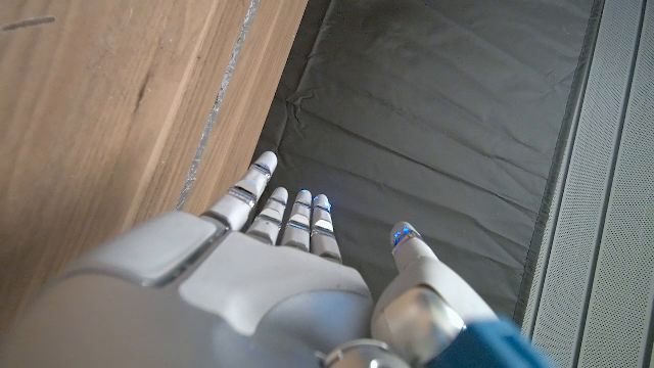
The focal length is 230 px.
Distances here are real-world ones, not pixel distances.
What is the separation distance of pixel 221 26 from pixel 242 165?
272 mm

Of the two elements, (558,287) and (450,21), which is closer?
(450,21)

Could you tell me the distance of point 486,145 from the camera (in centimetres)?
64.5

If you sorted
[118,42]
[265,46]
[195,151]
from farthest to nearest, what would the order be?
[265,46], [195,151], [118,42]

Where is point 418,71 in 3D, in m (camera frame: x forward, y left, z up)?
(0.625, -0.239, 0.306)

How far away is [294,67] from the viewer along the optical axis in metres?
0.579

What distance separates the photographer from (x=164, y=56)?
0.604 ft

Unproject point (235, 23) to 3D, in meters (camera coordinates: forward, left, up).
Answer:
(0.276, 0.115, 0.189)

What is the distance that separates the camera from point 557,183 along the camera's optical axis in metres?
0.672

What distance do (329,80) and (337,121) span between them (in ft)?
0.328

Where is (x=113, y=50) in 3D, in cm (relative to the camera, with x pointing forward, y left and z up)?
(14.3, 13.6, 8.2)

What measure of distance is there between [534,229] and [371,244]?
0.488 metres

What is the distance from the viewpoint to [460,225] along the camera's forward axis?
62.4 cm

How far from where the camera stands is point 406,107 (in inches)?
24.25

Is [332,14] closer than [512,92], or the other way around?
[332,14]

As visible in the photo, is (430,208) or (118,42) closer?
(118,42)

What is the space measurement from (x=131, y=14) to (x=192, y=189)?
19.8 cm

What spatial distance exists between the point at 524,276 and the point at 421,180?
39.4cm

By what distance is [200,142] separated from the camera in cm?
28.6

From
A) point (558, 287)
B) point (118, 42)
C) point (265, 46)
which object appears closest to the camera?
point (118, 42)

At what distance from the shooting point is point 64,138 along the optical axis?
0.435ft

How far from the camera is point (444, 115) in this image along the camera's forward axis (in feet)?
2.069

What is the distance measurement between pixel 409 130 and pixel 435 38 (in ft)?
0.835
